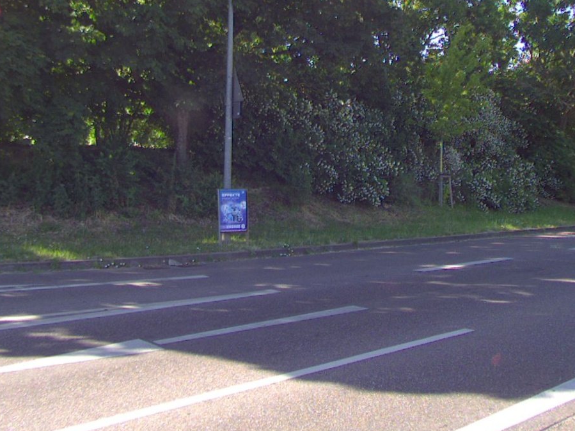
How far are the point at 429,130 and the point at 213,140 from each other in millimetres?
10540

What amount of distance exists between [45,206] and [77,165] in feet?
4.10

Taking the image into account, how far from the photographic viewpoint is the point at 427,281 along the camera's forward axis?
32.1ft

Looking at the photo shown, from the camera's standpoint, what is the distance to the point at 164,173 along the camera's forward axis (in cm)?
1590

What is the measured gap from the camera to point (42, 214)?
44.5 ft

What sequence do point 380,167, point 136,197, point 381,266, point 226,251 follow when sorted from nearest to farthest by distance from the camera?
point 381,266 → point 226,251 → point 136,197 → point 380,167

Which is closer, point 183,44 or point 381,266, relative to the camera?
point 381,266

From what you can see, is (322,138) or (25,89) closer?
(25,89)

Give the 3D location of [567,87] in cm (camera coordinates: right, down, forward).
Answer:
(1482, -655, 3464)

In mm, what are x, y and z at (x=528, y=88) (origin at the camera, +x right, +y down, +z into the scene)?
(11048, -5664, 29910)

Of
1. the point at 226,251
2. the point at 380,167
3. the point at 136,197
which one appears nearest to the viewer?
the point at 226,251

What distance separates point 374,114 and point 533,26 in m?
10.0

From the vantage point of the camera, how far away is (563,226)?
21727 mm

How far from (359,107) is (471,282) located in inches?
563

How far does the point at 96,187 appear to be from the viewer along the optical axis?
45.3 feet

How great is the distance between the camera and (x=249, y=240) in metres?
13.6

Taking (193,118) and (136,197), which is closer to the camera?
(136,197)

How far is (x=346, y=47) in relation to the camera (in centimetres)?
1511

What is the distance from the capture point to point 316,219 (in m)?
18.1

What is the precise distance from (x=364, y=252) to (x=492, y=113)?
16437 millimetres

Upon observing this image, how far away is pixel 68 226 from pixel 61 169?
167 centimetres

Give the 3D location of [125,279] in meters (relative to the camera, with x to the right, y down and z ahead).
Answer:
(-2.47, 0.93, 9.57)

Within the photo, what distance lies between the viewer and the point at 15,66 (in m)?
11.5
